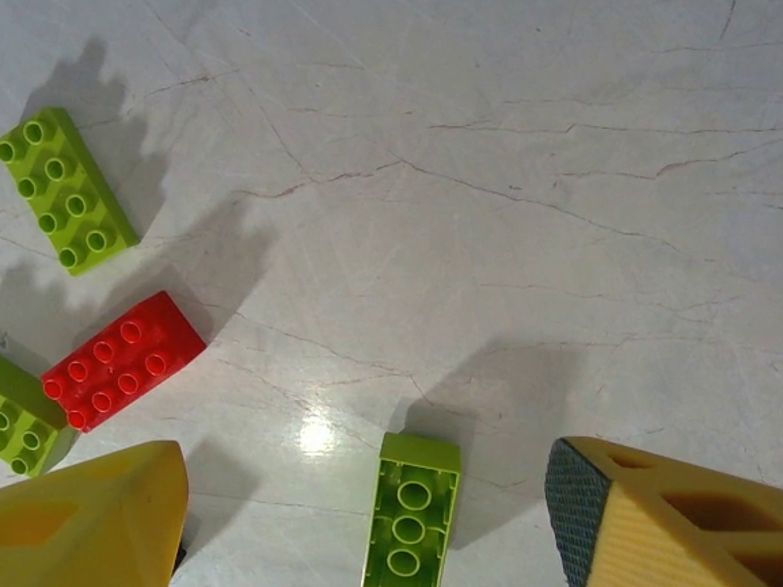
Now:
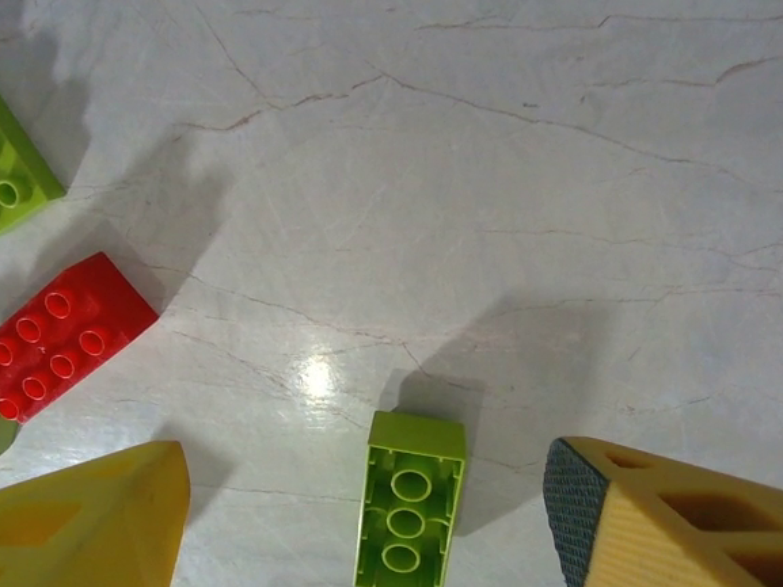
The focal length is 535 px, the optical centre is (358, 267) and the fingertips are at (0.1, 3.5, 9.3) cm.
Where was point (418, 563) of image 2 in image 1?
[418, 567]
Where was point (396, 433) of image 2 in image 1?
[403, 449]
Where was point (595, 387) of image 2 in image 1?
[569, 417]
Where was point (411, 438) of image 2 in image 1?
[416, 454]
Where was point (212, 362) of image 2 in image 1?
[248, 387]
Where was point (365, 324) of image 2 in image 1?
[379, 358]
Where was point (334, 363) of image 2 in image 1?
[351, 391]
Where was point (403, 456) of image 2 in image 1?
[408, 468]
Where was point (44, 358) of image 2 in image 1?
[112, 377]
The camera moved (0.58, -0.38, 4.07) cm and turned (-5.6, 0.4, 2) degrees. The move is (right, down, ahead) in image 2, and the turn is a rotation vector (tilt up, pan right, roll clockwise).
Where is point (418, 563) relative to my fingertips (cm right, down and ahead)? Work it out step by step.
Match in image 1: (418, 567)
Lens distortion: small
Corrected for the turn = (418, 567) rotated by (5.6, -0.4, -2) degrees = (421, 499)
Disparity in y = 499 - 563 = -64 px
Pixels from centre = 499 - 267 = 232 px
Depth = (focal length * move down - pixels from centre * move ahead) / disparity = (535 * (-0.38) - 232 * 4.07) / (-64) = (-203.3 - 944.24) / (-64) = -1147.54 / (-64) = 17.9 cm
Right of the camera = (x - centre x) * depth / focal length = (418 - 358) * 17.9 / 535 = 2.0 cm
Down from the camera = (y - centre y) * depth / focal length = (563 - 267) * 17.9 / 535 = 9.9 cm
Offset = (right, down, depth) - fingertips = (2.0, 9.9, 17.9) - (0.1, 3.5, 9.3) = (1.9, 6.4, 8.6) cm
Between the fingers? no
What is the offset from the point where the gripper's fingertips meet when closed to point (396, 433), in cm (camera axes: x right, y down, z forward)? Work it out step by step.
Match in image 1: (403, 449)
Lens distortion: small
Corrected for the turn = (403, 449) rotated by (5.6, -0.4, -2) degrees = (403, 391)
Disparity in y = 391 - 433 = -42 px
Pixels from centre = 391 - 267 = 124 px
Depth = (focal length * move down - pixels from centre * move ahead) / disparity = (535 * (-0.38) - 124 * 4.07) / (-42) = (-203.3 - 504.68) / (-42) = -707.98 / (-42) = 16.9 cm
Right of the camera = (x - centre x) * depth / focal length = (396 - 358) * 16.9 / 535 = 1.2 cm
Down from the camera = (y - centre y) * depth / focal length = (433 - 267) * 16.9 / 535 = 5.2 cm
Offset = (right, down, depth) - fingertips = (1.2, 5.2, 16.9) - (0.1, 3.5, 9.3) = (1.1, 1.7, 7.6) cm
Between the fingers? no
